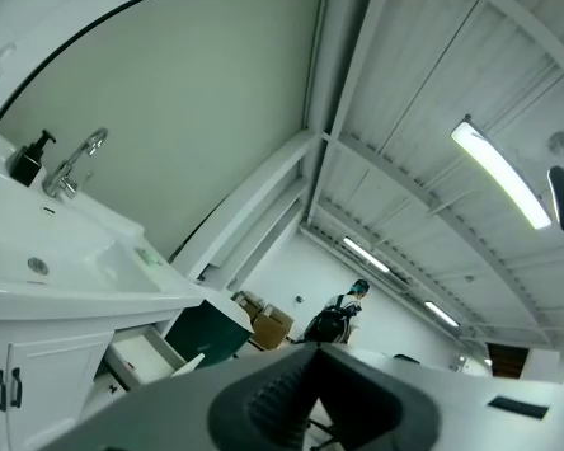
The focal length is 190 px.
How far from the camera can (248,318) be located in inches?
78.19

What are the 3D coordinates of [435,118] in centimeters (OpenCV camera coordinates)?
(127.1, -99.3, 125.4)

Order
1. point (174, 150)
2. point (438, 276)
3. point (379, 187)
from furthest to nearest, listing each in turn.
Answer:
point (438, 276)
point (379, 187)
point (174, 150)

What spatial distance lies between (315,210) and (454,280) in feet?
10.265

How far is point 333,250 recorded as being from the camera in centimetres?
431.5

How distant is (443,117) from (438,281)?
3.203 metres

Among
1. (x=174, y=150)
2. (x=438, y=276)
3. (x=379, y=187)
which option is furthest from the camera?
(x=438, y=276)

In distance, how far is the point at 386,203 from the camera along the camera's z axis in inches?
100.78

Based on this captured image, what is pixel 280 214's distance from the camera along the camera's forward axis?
9.398 feet

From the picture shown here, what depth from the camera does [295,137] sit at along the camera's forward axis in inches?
81.50

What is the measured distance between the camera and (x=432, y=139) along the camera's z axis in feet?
4.614

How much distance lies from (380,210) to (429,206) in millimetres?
989

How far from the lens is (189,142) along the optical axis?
3.623 ft

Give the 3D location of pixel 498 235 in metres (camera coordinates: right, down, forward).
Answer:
(2.501, 0.031, 1.383)

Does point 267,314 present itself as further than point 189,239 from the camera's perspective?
Yes

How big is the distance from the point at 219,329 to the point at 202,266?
758mm

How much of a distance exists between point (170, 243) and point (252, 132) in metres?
1.095

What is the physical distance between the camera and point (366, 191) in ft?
8.769

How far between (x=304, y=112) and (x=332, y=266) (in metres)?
3.519

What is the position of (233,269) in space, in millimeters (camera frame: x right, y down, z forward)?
(-679, 596, 2591)

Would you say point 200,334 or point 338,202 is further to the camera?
point 338,202

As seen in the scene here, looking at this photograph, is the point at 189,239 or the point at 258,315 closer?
the point at 189,239

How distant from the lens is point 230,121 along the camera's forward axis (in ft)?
4.098
